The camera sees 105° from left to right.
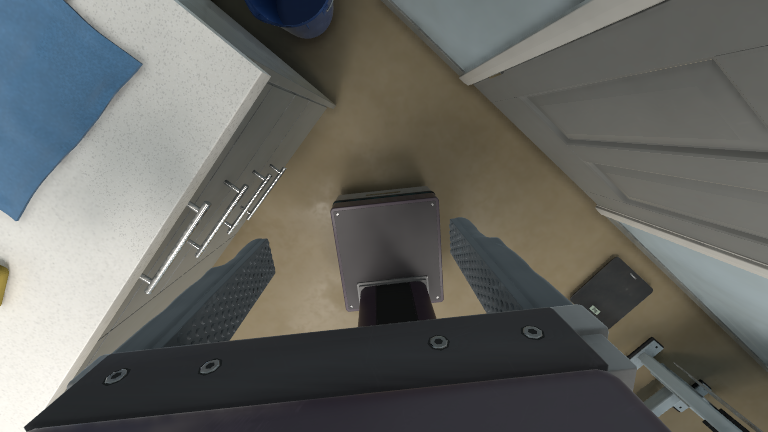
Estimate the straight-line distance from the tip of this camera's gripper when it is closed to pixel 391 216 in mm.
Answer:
885

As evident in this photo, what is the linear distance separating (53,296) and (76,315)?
36 millimetres

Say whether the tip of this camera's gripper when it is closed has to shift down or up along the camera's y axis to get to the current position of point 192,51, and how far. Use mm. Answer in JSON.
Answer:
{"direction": "up", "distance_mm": 191}

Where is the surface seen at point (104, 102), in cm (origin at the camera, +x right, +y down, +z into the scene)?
(-30.0, -12.2, 31.8)

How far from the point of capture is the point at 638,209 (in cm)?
104.3

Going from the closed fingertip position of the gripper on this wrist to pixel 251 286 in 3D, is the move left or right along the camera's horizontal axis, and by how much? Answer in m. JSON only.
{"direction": "left", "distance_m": 0.054}

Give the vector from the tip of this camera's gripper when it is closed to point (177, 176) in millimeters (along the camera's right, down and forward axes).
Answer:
(-228, -65, 163)

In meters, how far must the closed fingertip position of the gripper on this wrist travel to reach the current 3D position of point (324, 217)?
1.156

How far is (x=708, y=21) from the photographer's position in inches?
14.88

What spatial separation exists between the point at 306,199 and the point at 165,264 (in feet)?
2.679

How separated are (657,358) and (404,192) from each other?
66.79 inches

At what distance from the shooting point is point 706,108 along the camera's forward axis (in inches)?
19.50

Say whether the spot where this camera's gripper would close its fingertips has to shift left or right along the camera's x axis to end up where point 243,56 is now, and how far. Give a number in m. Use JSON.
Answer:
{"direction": "left", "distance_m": 0.136}

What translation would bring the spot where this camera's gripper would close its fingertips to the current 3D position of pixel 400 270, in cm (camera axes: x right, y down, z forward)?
(7.7, 18.9, 94.7)

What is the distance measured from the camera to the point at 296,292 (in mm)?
1416

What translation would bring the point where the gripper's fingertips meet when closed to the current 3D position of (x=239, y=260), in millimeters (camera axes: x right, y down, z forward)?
(-59, 4, -34)

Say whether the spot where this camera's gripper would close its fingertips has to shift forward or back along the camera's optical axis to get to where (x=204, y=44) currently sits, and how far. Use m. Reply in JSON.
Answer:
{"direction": "forward", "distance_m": 0.125}

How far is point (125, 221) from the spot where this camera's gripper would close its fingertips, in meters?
0.349

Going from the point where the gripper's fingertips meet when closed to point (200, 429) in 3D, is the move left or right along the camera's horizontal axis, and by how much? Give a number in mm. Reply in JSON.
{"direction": "left", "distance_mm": 17}

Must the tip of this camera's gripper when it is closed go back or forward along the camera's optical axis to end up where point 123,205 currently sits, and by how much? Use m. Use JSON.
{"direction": "forward", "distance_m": 0.171}
